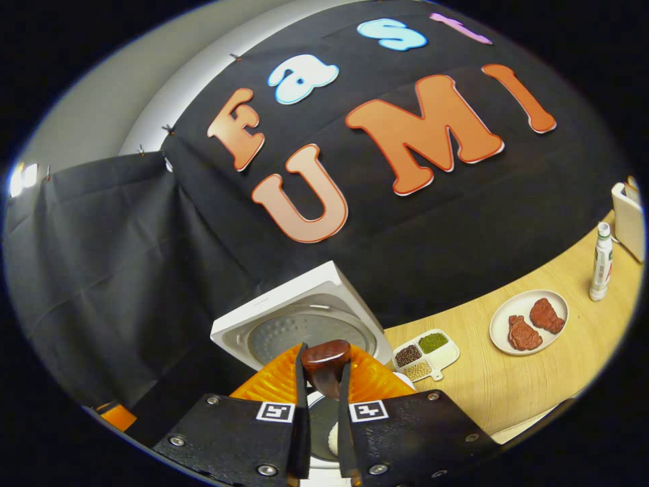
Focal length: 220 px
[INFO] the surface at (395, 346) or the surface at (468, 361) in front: the surface at (468, 361)
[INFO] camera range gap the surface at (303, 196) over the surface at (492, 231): 21.3 centimeters
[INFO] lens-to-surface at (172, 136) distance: 75.0 centimeters
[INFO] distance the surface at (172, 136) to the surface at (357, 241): 105.8 centimeters
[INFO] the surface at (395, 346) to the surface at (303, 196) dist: 61.9 centimeters
